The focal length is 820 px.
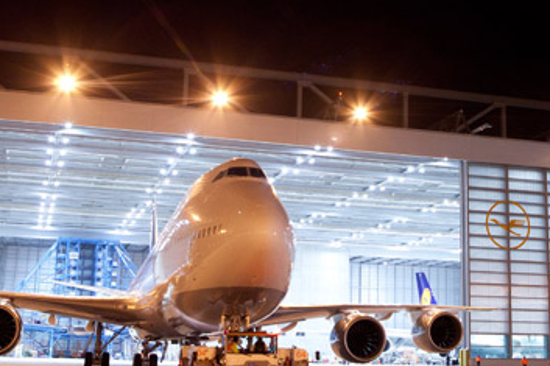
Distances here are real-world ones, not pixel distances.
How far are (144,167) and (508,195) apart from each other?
18.7 metres

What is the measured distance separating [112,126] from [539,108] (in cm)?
2094

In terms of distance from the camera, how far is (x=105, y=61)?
3494 centimetres

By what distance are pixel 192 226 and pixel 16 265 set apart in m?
62.2

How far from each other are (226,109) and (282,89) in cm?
568

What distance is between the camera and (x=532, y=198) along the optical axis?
131ft

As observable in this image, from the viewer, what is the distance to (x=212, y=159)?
134 ft

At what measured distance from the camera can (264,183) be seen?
62.5ft

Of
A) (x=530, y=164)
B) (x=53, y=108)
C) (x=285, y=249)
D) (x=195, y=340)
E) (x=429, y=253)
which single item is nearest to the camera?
(x=285, y=249)

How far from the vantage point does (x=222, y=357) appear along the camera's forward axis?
16802 millimetres

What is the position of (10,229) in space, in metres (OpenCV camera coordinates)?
(-21.32, 3.70, 67.74)

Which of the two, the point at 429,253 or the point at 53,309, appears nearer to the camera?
the point at 53,309

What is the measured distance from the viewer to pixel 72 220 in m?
62.7

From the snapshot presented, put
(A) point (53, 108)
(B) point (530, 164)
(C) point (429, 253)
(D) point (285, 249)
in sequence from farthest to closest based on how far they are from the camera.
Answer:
1. (C) point (429, 253)
2. (B) point (530, 164)
3. (A) point (53, 108)
4. (D) point (285, 249)

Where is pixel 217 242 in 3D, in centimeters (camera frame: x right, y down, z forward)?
(-126, 130, 1830)

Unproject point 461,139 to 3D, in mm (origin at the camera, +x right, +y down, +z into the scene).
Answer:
(8866, -2063, 38379)

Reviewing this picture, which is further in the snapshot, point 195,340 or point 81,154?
point 81,154

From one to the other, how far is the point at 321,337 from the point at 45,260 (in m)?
24.9

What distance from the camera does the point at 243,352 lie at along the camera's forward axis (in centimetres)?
1730

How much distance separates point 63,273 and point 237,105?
38303 mm

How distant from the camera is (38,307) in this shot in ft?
84.0

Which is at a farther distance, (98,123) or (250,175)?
(98,123)

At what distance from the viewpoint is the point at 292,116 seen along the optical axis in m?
39.6
